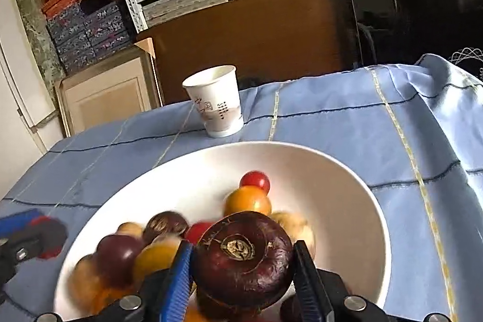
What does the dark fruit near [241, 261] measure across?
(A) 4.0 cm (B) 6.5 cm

(A)

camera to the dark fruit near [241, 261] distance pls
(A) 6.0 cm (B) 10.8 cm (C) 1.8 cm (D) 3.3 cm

(B)

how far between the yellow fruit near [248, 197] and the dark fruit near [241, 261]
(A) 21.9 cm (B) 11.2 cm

(B)

